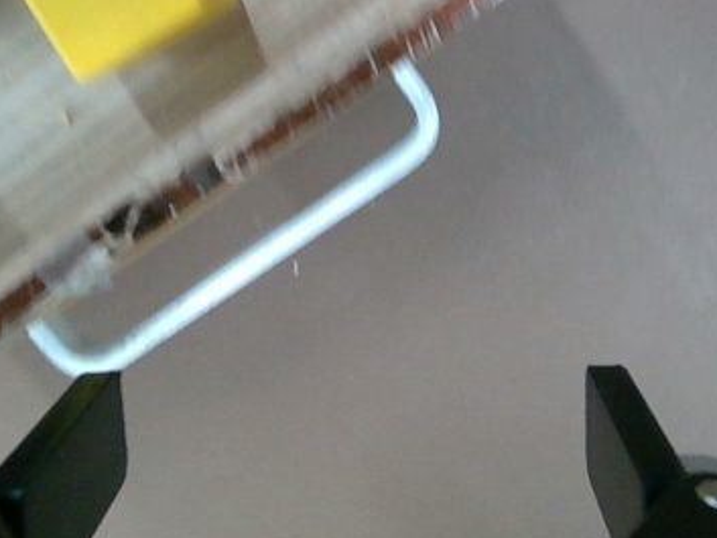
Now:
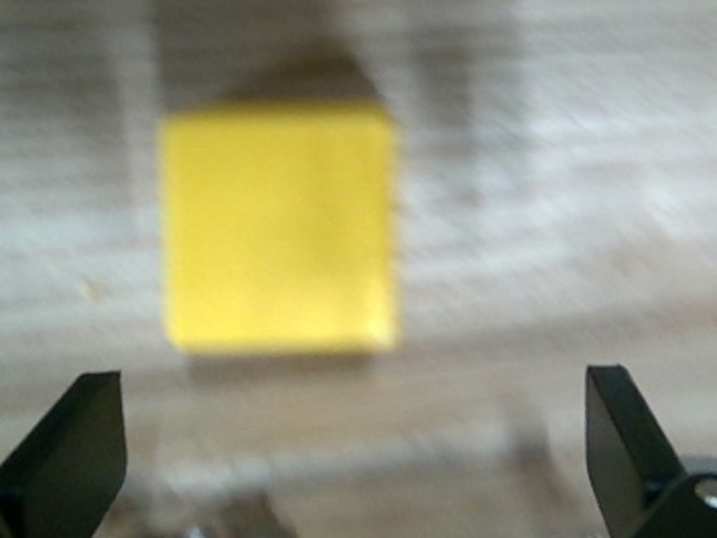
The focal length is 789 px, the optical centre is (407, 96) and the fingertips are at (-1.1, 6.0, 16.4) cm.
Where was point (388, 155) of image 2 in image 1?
out of view
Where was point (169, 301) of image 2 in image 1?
[64, 55]
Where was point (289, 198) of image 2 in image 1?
out of view
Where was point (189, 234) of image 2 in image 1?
[50, 11]
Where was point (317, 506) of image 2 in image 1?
[232, 144]
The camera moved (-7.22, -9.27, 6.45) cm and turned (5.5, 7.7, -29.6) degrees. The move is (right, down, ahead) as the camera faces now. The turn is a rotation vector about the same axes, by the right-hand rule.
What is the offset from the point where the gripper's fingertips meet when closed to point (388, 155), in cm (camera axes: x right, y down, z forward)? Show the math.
In image 1: out of view, so can't triangulate
Estimated depth ~ 16.6 cm
Right of the camera = (x - centre x) * depth / focal length = (388 - 407) * 16.6 / 789 = -0.4 cm
Down from the camera = (y - centre y) * depth / focal length = (155 - 96) * 16.6 / 789 = 1.2 cm
Offset = (right, down, depth) - fingertips = (-0.4, 1.2, 16.6) - (-1.1, 6.0, 16.4) = (0.7, -4.8, 0.2) cm
Is that point where the fingertips would close? no
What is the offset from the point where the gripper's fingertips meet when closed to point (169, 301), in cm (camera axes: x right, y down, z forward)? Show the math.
In image 1: (64, 55)
Lens distortion: small
Without the rotation = (64, 55) rotated by (-5.5, -7.7, 29.6) degrees = (-10, -74)
Disparity in y = -74 - 301 = -375 px
Pixels from centre = -74 - 96 = -170 px
Depth = (focal length * move down - pixels from centre * move ahead) / disparity = (789 * (-9.27) - (-170) * 6.45) / (-375) = (-7314.03 - (-1096.5)) / (-375) = -6217.53 / (-375) = 16.6 cm
Right of the camera = (x - centre x) * depth / focal length = (169 - 407) * 16.6 / 789 = -5.0 cm
Down from the camera = (y - centre y) * depth / focal length = (301 - 96) * 16.6 / 789 = 4.3 cm
Offset = (right, down, depth) - fingertips = (-5.0, 4.3, 16.6) - (-1.1, 6.0, 16.4) = (-3.9, -1.7, 0.2) cm
Is that point where the fingertips would close? maybe
